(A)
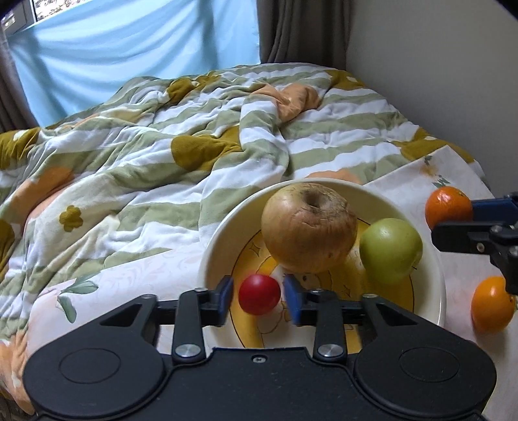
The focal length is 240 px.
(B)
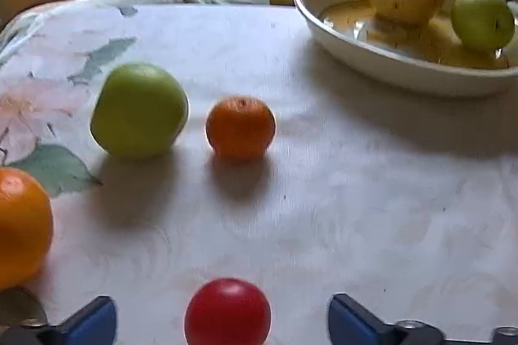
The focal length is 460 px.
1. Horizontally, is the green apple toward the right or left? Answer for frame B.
left
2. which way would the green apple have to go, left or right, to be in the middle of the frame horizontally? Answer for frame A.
left
